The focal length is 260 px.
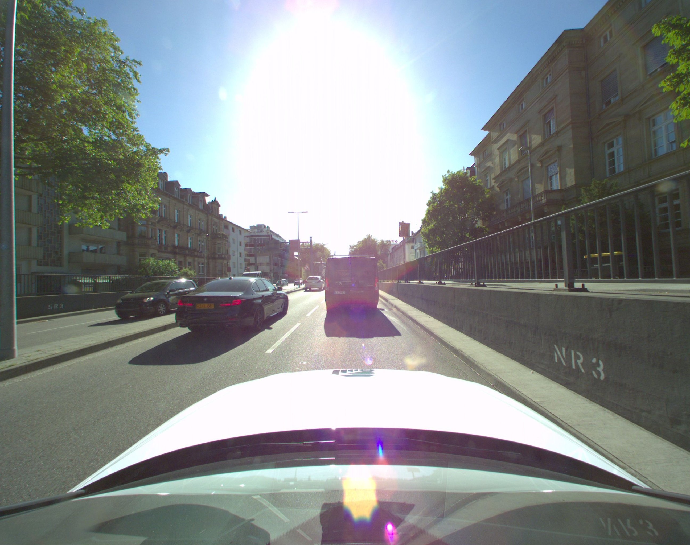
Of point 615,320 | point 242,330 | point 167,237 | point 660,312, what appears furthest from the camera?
point 167,237

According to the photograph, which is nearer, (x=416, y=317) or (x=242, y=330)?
(x=242, y=330)

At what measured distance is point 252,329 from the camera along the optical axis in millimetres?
6552

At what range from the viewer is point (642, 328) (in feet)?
7.06

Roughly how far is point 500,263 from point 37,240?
3491cm

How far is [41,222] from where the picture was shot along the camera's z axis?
71.7 ft

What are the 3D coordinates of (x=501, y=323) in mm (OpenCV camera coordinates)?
(2466, 853, 4206)

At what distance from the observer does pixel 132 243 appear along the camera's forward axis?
31.5 meters

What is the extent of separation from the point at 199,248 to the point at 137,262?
15903mm

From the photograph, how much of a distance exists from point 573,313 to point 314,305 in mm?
10778

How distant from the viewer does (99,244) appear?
1111 inches

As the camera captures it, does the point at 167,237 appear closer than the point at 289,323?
No

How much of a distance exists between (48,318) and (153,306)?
557 cm

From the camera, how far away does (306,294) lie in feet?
64.3

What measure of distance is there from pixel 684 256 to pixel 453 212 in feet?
89.5

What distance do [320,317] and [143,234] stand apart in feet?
123

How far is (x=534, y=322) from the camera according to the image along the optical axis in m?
3.44

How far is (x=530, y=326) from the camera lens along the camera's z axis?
3531 millimetres

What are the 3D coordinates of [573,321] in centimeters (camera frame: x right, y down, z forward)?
(246, 55, 284)

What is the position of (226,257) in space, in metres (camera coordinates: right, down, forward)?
(-26.90, -2.98, 56.56)

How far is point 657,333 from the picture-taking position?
2046mm

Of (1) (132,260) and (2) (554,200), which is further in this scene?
(1) (132,260)

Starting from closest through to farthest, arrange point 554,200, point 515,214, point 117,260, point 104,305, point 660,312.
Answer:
point 660,312
point 104,305
point 554,200
point 515,214
point 117,260
